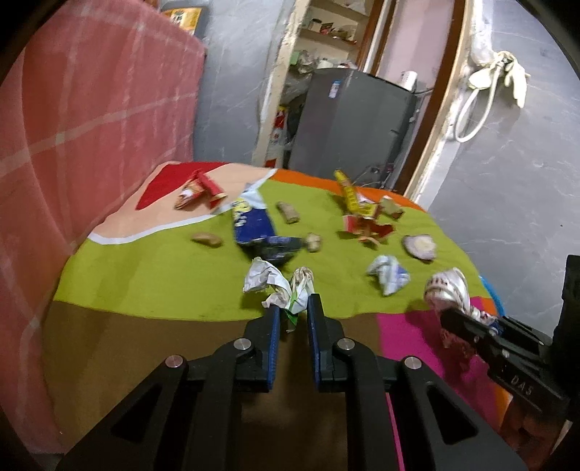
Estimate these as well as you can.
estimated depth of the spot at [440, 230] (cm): 32.4
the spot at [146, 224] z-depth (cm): 16.3
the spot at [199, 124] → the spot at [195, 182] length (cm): 50.3
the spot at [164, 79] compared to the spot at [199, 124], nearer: spot at [164, 79]
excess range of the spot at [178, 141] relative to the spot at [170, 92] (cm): 12.3
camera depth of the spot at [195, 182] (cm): 20.1
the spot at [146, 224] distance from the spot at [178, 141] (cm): 32.4
